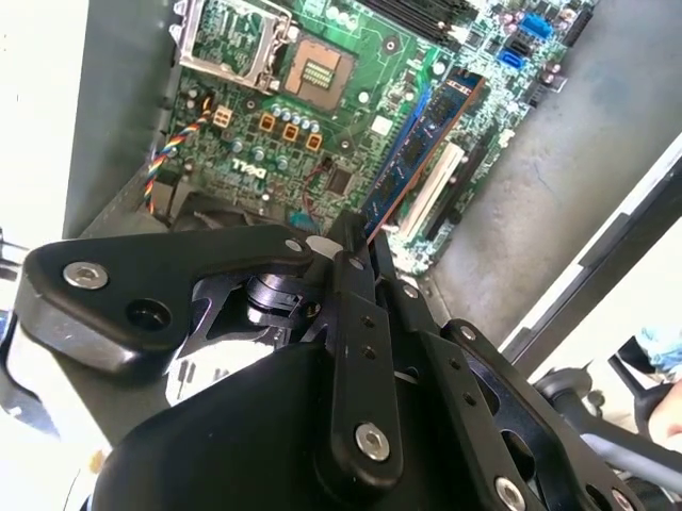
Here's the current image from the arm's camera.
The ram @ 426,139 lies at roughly 14 centimeters from the camera.
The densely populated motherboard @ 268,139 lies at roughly 32 centimeters from the camera.
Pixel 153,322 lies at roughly 7 centimeters from the camera.
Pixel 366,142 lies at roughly 32 centimeters from the camera.
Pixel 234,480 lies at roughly 6 centimeters from the camera.
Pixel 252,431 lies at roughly 6 centimeters from the camera.
